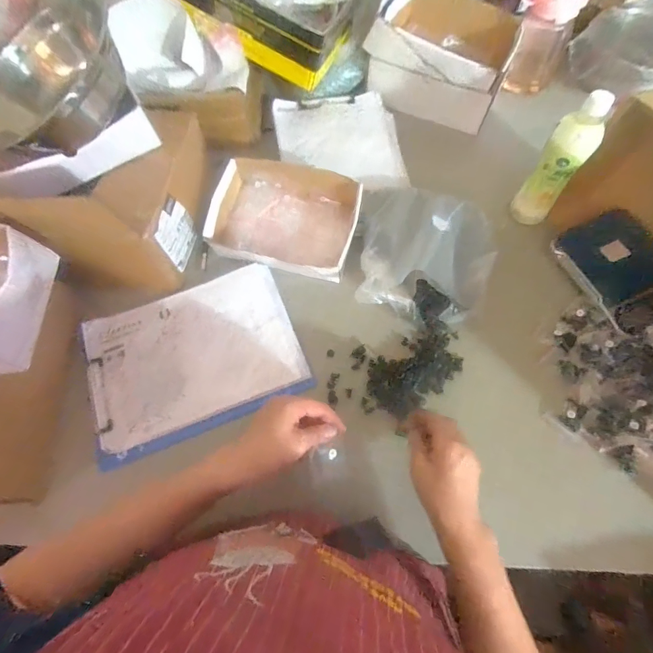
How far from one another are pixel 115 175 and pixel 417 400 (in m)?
0.536

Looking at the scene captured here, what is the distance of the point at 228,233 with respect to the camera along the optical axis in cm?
65.1

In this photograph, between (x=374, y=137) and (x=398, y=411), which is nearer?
(x=398, y=411)

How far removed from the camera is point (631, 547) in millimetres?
448

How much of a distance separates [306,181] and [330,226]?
0.300ft

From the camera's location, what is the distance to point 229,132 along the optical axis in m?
0.699

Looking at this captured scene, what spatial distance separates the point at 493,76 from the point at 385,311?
0.465 m

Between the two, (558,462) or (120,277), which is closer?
(558,462)

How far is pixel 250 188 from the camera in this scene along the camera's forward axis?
65.8 centimetres

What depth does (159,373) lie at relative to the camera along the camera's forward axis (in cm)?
55.3

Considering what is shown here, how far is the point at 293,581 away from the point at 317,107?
78.3cm

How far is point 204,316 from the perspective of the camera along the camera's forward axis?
58.9 cm

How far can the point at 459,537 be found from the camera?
370mm

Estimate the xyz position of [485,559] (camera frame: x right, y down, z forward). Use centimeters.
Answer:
(15.3, 22.4, 36.2)

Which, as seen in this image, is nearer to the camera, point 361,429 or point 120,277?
point 361,429

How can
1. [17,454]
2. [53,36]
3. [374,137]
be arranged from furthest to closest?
[374,137] > [53,36] > [17,454]

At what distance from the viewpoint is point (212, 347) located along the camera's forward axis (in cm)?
57.2

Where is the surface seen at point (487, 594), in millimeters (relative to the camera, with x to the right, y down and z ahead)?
(148, 246, 344)

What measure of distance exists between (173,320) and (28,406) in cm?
20.9

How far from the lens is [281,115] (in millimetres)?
725

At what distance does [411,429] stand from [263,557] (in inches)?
9.66

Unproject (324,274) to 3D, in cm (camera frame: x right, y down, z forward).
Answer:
(-0.3, -8.1, 58.3)

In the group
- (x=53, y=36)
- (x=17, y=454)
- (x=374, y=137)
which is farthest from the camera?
(x=374, y=137)
